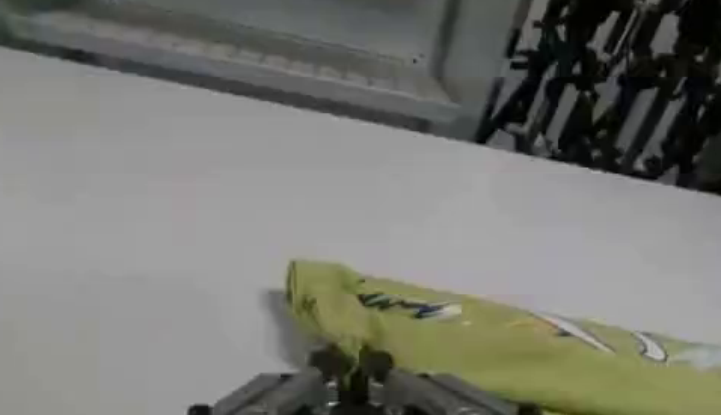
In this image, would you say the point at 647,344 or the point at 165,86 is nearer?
the point at 647,344

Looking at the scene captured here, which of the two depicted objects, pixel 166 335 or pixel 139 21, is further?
pixel 139 21

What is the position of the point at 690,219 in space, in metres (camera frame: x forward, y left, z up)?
(0.543, -0.339, -0.014)

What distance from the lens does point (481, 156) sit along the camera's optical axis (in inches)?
22.25

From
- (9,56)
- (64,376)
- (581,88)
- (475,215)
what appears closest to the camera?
(64,376)

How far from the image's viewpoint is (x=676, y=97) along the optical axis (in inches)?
49.13

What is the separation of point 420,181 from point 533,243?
112mm

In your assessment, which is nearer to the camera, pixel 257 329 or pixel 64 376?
pixel 64 376

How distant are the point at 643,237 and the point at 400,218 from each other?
0.24 meters

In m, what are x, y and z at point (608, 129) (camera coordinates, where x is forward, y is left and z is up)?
(1.228, -0.576, 0.181)

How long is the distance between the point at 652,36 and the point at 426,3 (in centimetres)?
50.6

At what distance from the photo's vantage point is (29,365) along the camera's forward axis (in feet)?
0.61

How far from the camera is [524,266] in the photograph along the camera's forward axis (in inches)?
14.16

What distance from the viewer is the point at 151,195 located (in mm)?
326

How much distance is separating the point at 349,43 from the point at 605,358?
117.8 cm

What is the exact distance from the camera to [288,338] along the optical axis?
0.775 ft

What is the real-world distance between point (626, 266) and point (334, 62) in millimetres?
907

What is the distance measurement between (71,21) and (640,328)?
1096 millimetres

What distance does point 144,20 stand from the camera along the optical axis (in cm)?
112.3

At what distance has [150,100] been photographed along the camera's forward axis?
0.48 meters

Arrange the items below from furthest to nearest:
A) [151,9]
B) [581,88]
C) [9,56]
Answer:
[151,9] > [581,88] > [9,56]

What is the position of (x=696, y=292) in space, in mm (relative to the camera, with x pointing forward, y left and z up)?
(388, -249, -64)

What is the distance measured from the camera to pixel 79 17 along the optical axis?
1.03 meters
